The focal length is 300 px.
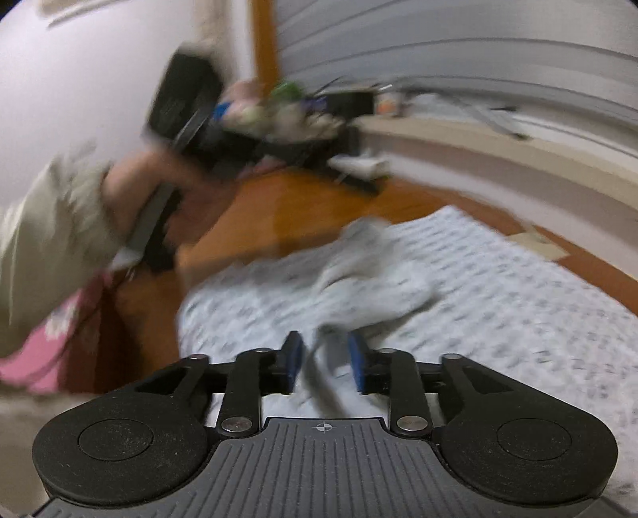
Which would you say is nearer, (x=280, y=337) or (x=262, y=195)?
(x=280, y=337)

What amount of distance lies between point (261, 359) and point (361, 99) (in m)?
0.598

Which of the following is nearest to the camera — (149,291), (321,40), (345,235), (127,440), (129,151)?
(127,440)

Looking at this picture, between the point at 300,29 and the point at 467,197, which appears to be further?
the point at 300,29

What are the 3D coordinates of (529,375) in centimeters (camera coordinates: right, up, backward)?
(12.5, -6.6, -14.2)

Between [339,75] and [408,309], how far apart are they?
0.765 meters

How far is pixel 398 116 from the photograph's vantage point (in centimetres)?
49.7

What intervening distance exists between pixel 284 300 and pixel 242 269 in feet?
0.226

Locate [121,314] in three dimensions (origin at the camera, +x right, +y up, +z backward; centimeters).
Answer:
(-112.7, -25.4, -135.8)

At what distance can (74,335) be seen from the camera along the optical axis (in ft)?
2.482

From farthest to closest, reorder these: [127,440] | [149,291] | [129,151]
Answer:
[149,291] > [129,151] > [127,440]

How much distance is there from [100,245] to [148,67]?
5.267 feet

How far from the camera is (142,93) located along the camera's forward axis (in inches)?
47.48

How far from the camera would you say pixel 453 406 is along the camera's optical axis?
65mm

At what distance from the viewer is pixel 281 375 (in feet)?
0.291

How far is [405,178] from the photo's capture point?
0.509m

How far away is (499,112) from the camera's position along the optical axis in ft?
1.250

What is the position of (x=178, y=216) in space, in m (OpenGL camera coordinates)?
(-0.125, 0.043, -0.229)

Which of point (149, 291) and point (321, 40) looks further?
point (149, 291)

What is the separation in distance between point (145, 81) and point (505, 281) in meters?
1.815

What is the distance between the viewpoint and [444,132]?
1.258 ft

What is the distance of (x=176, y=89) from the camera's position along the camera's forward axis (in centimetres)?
17.2

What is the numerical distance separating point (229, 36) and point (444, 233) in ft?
5.337
